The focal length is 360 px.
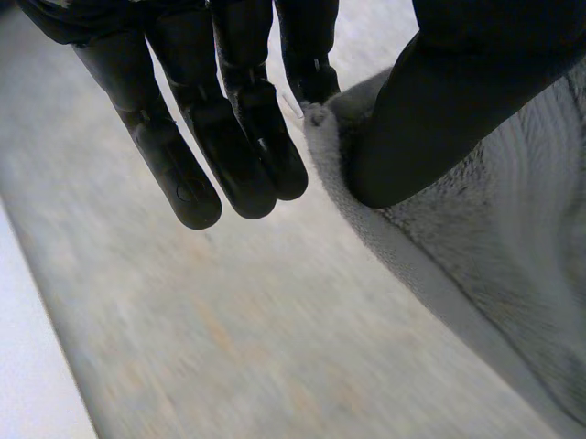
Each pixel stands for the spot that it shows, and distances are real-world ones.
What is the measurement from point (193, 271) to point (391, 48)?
0.571m

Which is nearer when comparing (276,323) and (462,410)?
(462,410)

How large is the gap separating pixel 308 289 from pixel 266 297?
66mm

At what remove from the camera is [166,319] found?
575mm

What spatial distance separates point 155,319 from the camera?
57.9 centimetres

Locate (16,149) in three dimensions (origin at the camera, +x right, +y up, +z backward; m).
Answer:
(-0.629, 0.166, -0.806)

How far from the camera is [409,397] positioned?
1.541ft

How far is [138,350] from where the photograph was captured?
1.845ft

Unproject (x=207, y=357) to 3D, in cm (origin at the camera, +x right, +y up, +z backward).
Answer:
(-13.0, -20.3, -54.0)

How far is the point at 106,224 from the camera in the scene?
67.5 cm

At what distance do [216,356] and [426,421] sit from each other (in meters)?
0.301

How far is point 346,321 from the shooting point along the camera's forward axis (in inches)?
20.65

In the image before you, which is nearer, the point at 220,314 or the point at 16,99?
the point at 220,314

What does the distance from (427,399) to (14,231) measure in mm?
793

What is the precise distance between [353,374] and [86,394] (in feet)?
1.340

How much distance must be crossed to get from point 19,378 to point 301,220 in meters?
0.500

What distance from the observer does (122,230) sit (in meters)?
0.663

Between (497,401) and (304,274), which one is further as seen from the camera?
(304,274)

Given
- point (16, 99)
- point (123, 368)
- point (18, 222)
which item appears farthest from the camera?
point (16, 99)

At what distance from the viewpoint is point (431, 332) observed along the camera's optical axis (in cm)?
49.8

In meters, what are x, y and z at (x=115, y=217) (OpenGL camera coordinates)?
(-0.338, 0.010, -0.679)

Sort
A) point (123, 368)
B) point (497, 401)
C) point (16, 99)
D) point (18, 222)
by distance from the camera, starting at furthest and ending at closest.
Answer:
point (16, 99) > point (18, 222) > point (123, 368) > point (497, 401)

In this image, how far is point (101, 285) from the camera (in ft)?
2.043
